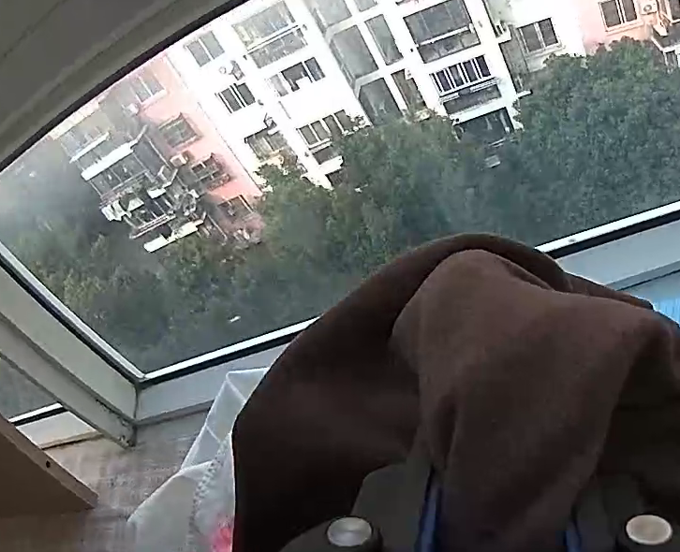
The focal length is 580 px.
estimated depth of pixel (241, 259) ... 48.0 centimeters
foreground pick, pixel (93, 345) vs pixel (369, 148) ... Pixel (369, 148)
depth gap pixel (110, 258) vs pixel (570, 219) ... 6.7 centimeters
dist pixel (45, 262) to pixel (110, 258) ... 7.7 centimeters
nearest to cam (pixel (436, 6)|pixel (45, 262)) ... Pixel (436, 6)
